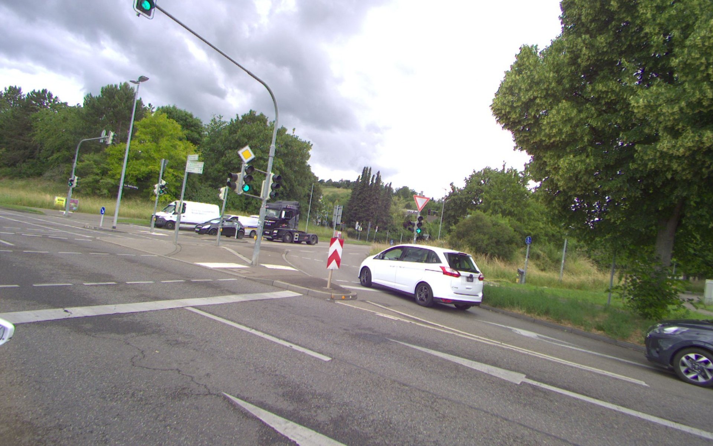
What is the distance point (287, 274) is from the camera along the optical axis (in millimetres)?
11659

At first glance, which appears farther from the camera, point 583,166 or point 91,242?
point 91,242

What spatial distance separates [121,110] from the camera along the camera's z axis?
1859 inches

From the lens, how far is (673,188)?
933 cm

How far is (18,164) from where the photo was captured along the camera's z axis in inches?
2120

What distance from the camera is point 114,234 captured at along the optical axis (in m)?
17.8

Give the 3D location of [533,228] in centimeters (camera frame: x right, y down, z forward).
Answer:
(1528, -37, 3200)

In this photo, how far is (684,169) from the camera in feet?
24.6

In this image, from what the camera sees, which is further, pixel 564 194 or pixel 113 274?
pixel 564 194

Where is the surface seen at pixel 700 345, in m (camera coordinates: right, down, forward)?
(5.46, 1.72, 5.85)

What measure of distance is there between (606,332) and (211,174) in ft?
180

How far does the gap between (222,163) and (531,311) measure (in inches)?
2069

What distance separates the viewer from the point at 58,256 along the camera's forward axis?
9011mm

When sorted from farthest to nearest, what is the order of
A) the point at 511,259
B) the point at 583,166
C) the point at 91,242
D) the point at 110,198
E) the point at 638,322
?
the point at 110,198 > the point at 511,259 > the point at 91,242 > the point at 638,322 > the point at 583,166

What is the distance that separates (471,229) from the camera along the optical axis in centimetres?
2715

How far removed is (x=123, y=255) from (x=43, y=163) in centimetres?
6213

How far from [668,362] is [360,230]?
2633 inches

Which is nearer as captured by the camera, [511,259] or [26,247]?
[26,247]

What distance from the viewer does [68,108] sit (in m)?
55.8

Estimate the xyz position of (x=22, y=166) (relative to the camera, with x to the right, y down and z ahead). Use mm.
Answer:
(-48587, -9248, 53091)

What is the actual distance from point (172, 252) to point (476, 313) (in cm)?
1063

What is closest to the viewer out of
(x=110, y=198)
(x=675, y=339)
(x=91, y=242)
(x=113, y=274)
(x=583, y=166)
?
(x=675, y=339)

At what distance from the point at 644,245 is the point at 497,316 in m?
4.69
